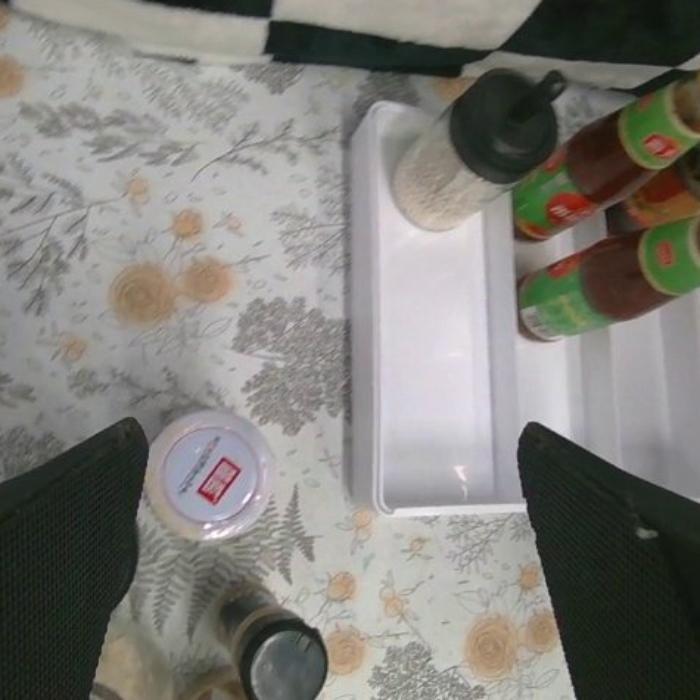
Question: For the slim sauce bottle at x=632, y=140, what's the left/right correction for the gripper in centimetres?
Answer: right: 16.5cm

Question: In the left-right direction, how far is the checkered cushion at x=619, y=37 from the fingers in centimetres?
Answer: right: 18.2cm

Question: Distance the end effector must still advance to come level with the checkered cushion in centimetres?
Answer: 34.0cm

